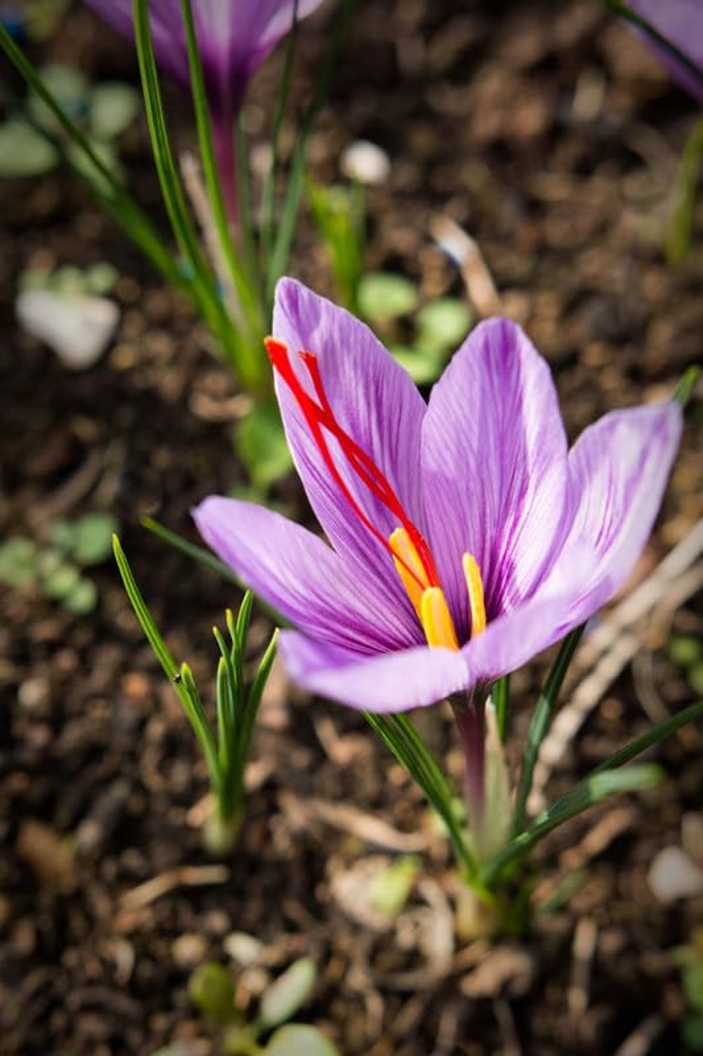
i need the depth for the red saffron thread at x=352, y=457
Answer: 17.0 cm
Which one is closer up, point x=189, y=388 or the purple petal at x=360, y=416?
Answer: The purple petal at x=360, y=416
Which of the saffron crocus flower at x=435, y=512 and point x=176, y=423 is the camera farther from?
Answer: Point x=176, y=423
